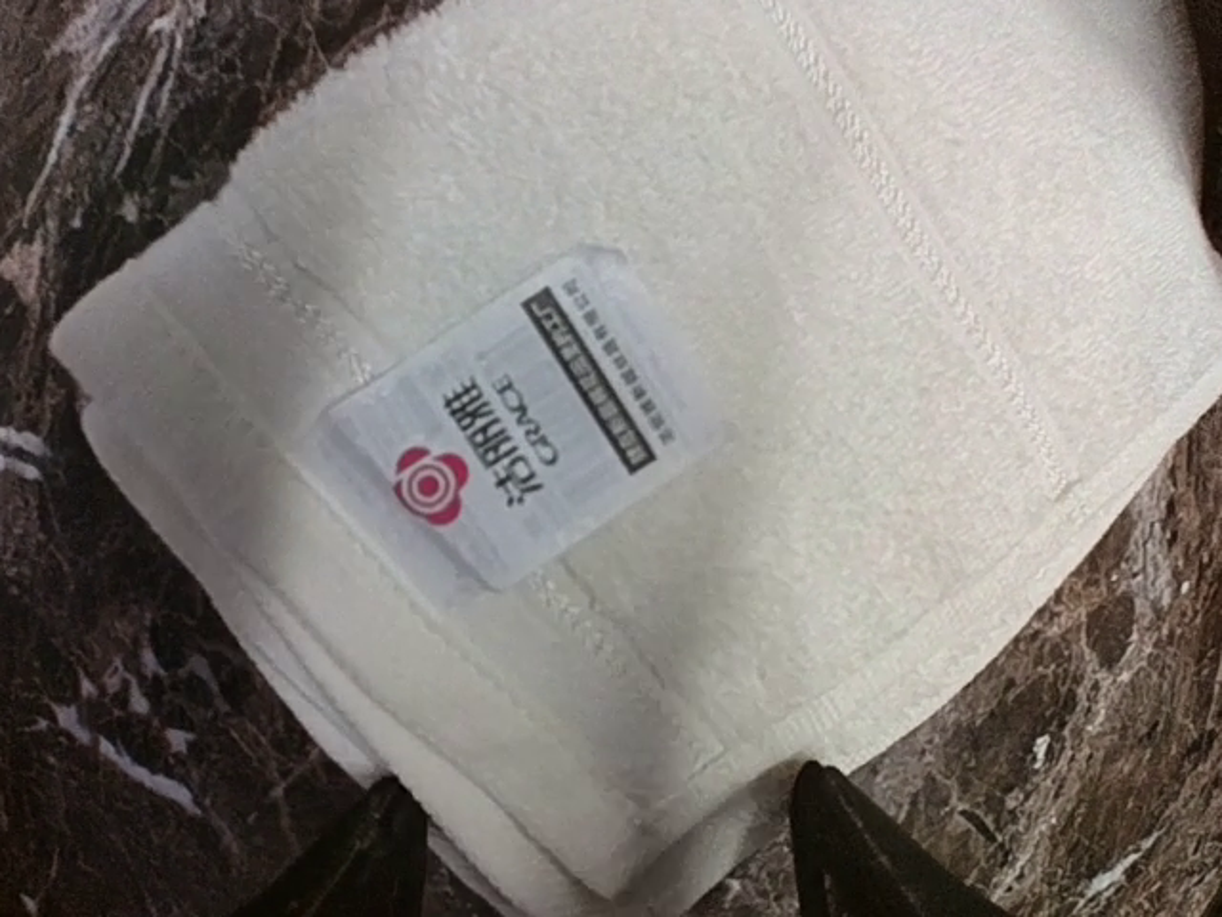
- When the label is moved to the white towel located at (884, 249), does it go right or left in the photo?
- right
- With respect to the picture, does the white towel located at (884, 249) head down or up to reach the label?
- down
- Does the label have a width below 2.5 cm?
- no
